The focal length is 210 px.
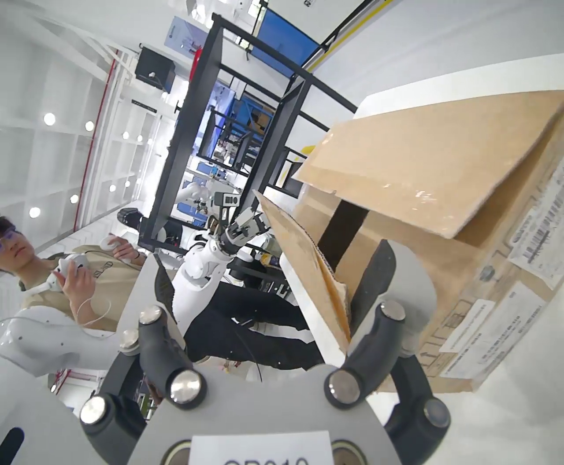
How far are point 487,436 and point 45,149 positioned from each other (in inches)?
210.40

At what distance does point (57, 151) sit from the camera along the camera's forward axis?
353.4 centimetres

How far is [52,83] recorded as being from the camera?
2.965 meters

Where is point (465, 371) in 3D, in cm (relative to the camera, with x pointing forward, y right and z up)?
(17.8, 16.8, -12.7)

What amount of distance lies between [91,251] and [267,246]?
74.7 cm

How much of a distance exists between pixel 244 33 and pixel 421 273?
0.832m

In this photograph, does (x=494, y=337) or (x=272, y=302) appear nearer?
(x=494, y=337)

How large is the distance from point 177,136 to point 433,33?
1841mm

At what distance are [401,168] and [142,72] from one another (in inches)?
173.29

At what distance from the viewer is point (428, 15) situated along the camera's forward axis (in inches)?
55.18

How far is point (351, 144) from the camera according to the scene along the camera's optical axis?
28.6 centimetres

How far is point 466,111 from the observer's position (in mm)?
156

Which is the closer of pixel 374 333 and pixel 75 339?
pixel 374 333

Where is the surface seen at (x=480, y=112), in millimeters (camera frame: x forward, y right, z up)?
(145, 150, 86)

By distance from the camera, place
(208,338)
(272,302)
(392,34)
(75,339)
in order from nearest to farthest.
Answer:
(75,339)
(208,338)
(272,302)
(392,34)

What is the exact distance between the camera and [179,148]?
735 millimetres

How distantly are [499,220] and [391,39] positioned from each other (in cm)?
245.8

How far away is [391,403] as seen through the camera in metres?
0.288

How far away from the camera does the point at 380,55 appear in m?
1.816

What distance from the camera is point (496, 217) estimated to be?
127mm

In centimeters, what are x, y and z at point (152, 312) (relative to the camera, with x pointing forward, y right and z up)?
(7.6, -4.5, -3.0)

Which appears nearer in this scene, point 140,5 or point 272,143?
point 272,143

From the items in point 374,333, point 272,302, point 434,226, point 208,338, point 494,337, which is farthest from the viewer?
point 272,302
